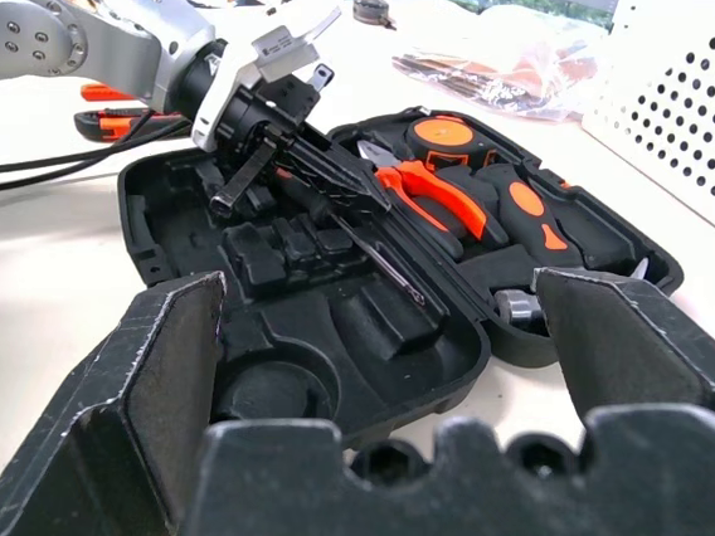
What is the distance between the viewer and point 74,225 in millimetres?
311

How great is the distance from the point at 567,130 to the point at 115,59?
0.41m

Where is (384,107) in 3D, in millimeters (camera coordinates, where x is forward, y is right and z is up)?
(499, 27, 161)

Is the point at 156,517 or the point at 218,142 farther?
the point at 218,142

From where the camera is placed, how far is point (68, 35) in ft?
0.80

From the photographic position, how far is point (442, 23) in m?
0.75

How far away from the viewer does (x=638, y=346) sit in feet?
0.23

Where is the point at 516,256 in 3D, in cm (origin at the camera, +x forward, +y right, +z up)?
(29.0, 9.2, 0.7)

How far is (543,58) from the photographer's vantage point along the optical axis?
0.55 meters

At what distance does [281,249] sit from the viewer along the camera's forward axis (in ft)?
0.93

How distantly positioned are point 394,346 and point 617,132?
1.125 ft

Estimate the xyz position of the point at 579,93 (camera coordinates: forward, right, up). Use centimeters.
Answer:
(50.2, 22.3, 17.5)

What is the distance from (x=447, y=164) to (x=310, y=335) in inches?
7.93

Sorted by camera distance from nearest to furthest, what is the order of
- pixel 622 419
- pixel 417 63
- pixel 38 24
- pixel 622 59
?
pixel 622 419, pixel 38 24, pixel 622 59, pixel 417 63

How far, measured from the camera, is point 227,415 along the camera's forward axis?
0.656 ft

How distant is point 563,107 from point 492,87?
72 millimetres

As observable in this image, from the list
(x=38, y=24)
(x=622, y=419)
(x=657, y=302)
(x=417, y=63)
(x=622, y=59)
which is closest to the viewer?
(x=622, y=419)

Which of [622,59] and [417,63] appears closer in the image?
[622,59]

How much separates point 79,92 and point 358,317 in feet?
1.26

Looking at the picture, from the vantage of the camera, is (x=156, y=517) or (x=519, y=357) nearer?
(x=156, y=517)

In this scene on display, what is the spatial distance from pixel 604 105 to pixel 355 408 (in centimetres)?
40.4

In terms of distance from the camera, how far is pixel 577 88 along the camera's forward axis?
506mm

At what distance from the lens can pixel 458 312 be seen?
24.8 centimetres
